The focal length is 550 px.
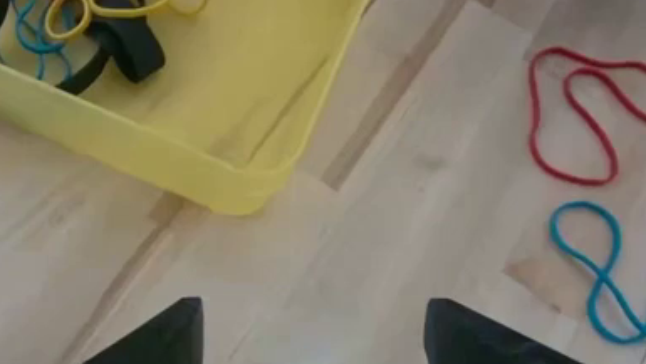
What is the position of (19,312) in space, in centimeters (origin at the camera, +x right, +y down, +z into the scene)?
(-12.9, 5.5, 21.5)

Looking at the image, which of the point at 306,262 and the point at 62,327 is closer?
the point at 62,327

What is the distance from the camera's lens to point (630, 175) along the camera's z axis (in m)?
0.309

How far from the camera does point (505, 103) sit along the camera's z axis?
0.312m

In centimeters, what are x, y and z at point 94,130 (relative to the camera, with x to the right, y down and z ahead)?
(-9.1, -2.1, 21.1)

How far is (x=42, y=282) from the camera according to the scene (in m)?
0.222

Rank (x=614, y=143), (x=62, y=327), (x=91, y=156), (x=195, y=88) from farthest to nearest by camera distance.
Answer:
(x=614, y=143)
(x=195, y=88)
(x=91, y=156)
(x=62, y=327)

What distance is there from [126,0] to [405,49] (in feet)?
0.492

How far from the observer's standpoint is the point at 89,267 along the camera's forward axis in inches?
9.03

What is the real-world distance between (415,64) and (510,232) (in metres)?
0.104

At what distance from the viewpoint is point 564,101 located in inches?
12.65

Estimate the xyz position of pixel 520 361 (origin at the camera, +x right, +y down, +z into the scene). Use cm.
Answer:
(2.8, 2.5, 7.8)

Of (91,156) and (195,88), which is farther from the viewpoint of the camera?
(195,88)

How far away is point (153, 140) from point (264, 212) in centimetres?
7.8

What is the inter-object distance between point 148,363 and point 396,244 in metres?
0.202

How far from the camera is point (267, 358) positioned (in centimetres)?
23.0

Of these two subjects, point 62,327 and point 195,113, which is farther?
point 195,113

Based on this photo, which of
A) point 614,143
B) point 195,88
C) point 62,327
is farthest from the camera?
point 614,143

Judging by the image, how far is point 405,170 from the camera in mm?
283

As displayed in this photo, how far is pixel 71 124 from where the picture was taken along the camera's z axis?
0.714ft

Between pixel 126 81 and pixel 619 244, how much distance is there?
0.264m

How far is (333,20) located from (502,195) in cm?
13.1

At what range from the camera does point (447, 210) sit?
0.912 feet
